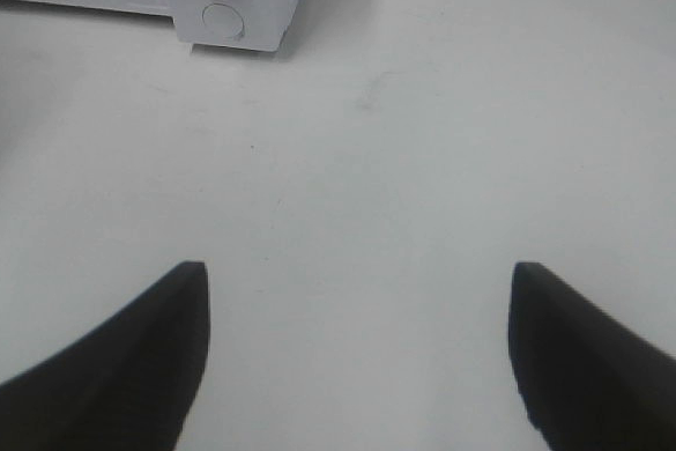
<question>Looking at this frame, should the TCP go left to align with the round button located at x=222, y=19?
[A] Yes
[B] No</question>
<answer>[A]</answer>
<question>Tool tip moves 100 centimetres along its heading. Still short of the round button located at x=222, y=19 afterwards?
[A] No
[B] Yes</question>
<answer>[A]</answer>
